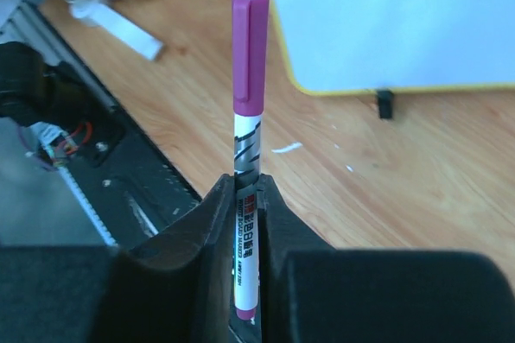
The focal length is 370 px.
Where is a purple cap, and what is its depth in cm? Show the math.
Location: (249, 1)
Edges: (232, 51), (266, 51)
Size in the image = 266 - 232 = 34 px
True size ≈ 1.1 cm
Depth = focal length × true size / size in the image = 370 × 1.1 / 34 = 12.0 cm
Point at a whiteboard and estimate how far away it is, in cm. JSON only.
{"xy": [420, 9], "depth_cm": 29.3}
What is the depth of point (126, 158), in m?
0.497
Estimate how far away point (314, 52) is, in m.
0.348
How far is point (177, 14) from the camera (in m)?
0.521
